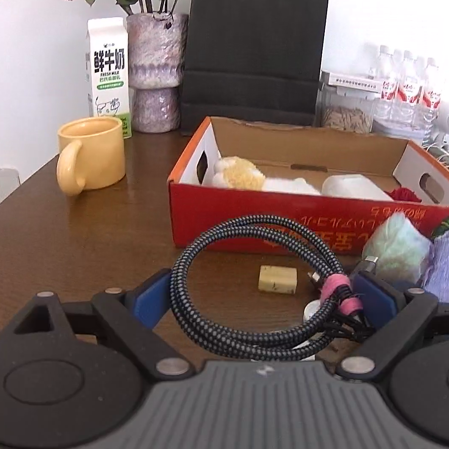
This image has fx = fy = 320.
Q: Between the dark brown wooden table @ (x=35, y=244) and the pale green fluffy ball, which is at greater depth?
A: the dark brown wooden table
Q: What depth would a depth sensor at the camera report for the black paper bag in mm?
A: 530 millimeters
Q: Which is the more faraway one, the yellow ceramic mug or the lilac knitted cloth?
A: the yellow ceramic mug
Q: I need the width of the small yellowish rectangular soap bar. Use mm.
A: 31 millimeters
